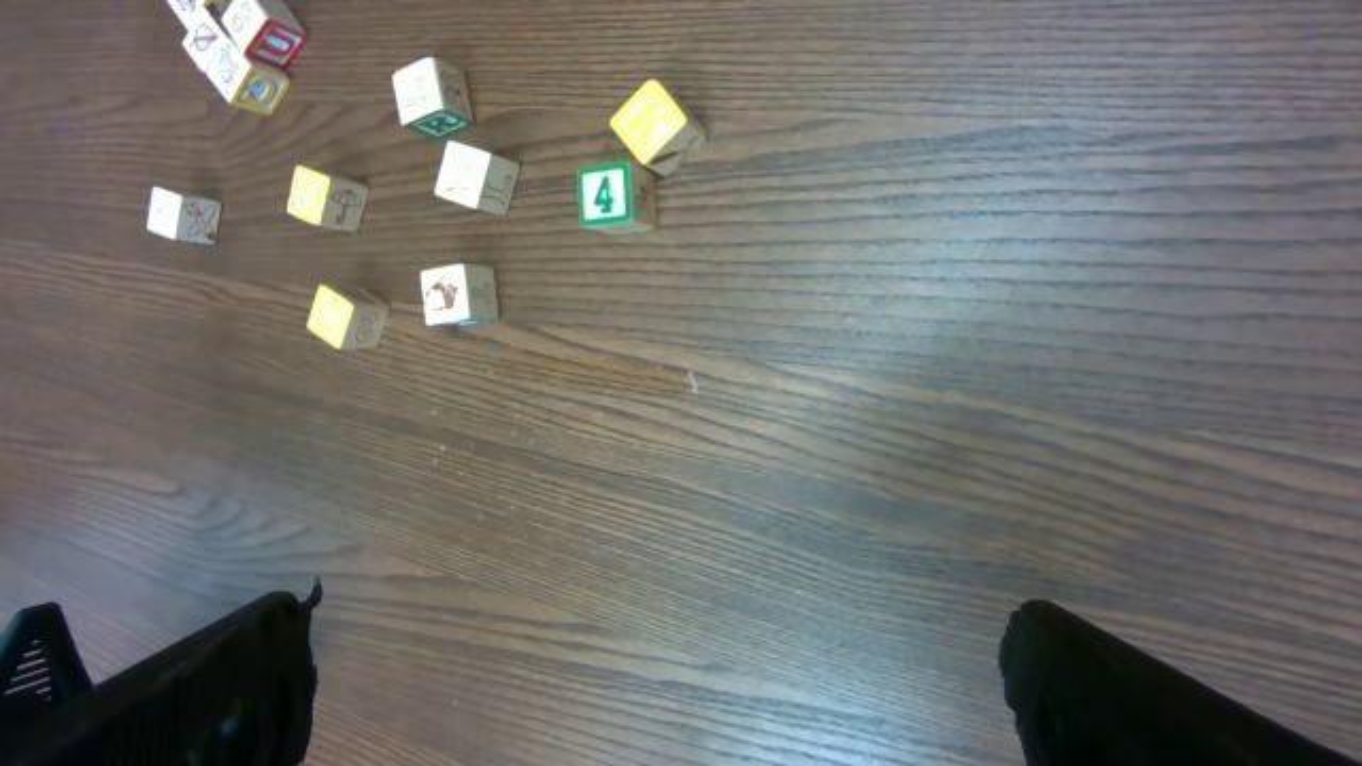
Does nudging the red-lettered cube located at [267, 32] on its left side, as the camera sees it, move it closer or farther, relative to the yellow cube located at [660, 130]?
closer

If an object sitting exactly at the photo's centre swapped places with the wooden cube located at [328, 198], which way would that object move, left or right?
left

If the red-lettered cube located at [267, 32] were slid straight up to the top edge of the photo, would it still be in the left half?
yes

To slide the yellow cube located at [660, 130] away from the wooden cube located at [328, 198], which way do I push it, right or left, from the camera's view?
right

